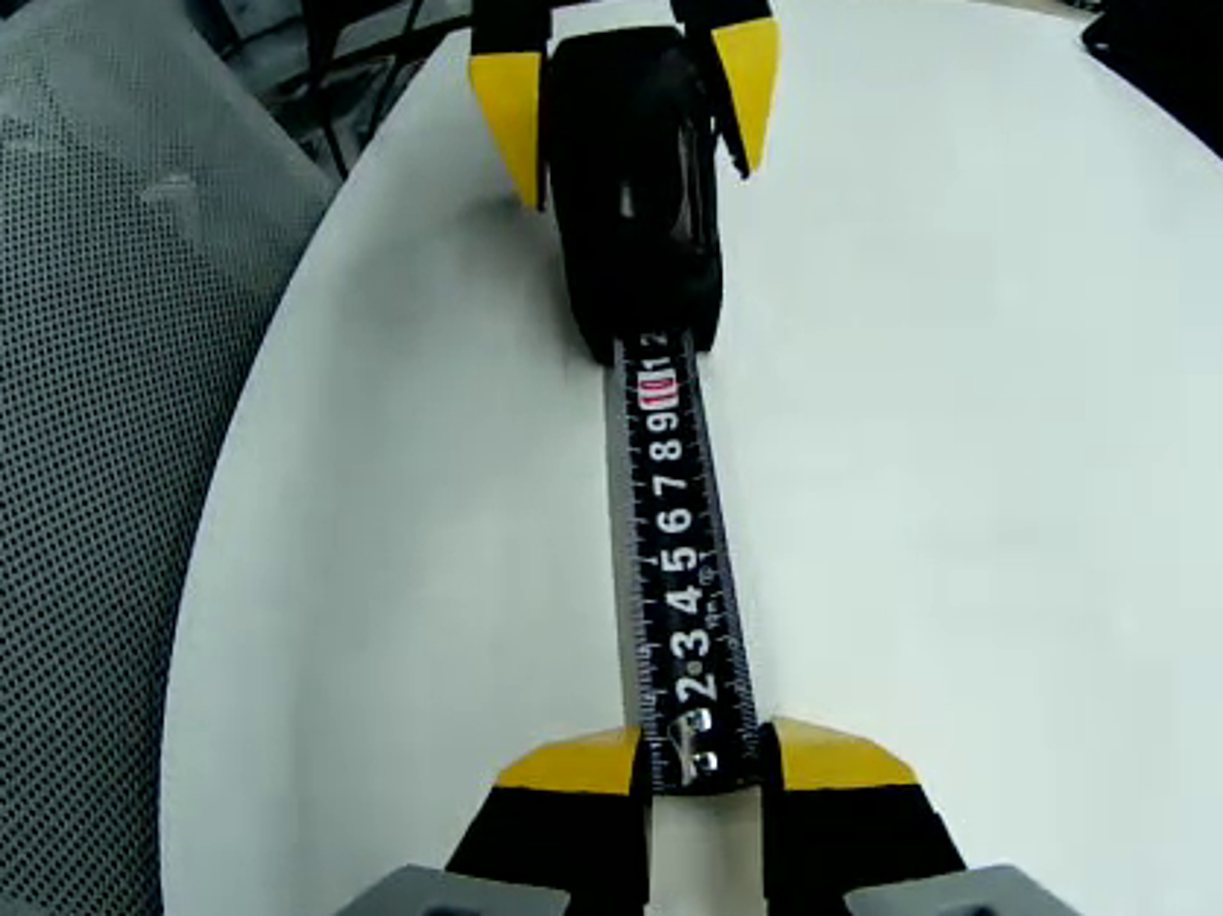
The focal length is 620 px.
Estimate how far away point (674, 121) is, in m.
0.14
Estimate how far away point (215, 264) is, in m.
0.21
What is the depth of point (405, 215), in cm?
24.8
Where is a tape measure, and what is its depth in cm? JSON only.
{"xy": [680, 613], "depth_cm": 13.2}
